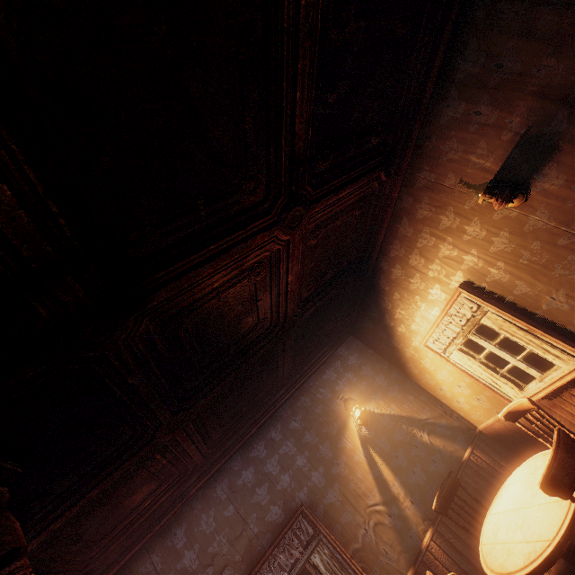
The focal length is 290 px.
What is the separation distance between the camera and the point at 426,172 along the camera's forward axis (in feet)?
12.1

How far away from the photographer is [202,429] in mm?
3943

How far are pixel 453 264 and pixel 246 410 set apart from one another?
3.93 meters

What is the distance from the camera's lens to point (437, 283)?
4410 mm

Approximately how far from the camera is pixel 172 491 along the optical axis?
4.36 m

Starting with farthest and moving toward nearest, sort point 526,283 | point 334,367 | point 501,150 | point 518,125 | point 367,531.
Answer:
point 334,367
point 367,531
point 526,283
point 501,150
point 518,125

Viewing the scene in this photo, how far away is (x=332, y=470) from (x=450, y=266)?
149 inches

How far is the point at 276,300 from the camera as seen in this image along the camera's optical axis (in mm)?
3529

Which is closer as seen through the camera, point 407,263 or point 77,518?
point 77,518

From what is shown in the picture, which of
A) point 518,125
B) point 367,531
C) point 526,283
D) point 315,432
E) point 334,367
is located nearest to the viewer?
point 518,125

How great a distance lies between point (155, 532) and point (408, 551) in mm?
3675

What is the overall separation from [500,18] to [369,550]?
6462 mm

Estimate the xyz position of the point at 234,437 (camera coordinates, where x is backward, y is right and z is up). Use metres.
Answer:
(-5.06, -0.93, -2.63)

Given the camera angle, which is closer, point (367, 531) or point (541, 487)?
point (541, 487)

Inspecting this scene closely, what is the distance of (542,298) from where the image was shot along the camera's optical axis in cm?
350

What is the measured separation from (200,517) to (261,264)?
13.6 feet

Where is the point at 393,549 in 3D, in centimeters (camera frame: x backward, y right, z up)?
(-418, 155, -381)

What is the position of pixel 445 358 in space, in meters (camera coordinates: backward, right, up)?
(-4.99, 2.74, -1.22)

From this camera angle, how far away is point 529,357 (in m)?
5.59

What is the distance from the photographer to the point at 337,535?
4273mm

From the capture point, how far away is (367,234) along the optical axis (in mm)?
4613

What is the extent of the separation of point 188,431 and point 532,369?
479cm
